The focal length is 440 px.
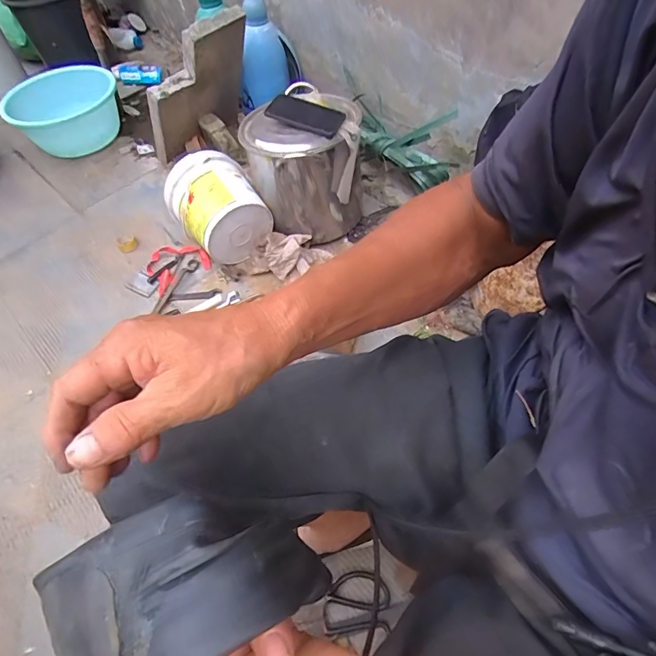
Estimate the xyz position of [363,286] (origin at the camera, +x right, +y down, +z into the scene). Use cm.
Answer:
(2.4, -2.8, 29.3)

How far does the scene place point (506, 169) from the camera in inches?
11.77

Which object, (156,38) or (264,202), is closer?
(264,202)

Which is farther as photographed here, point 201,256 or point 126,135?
point 126,135

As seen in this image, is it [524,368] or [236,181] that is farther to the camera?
[236,181]

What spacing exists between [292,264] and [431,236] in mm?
698

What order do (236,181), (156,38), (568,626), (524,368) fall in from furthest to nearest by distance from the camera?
1. (156,38)
2. (236,181)
3. (524,368)
4. (568,626)

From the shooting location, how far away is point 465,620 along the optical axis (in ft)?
0.997

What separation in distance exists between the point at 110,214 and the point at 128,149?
0.305 meters

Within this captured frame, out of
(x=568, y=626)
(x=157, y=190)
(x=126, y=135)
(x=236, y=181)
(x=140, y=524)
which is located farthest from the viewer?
(x=126, y=135)

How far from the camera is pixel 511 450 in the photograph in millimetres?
295

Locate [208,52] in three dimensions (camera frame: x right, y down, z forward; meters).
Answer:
(-0.290, -0.671, 1.070)

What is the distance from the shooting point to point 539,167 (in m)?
0.275

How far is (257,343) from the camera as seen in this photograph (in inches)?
9.42

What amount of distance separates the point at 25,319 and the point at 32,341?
64 mm

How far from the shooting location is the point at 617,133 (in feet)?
0.704

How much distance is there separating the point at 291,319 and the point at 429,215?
151 millimetres

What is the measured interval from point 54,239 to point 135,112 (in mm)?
640

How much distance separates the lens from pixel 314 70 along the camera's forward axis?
1.209 m

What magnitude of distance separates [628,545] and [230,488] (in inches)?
10.04

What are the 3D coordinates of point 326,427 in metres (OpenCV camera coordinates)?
(-0.001, 0.080, 0.353)

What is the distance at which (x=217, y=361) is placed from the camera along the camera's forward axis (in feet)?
0.745

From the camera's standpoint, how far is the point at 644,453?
219mm
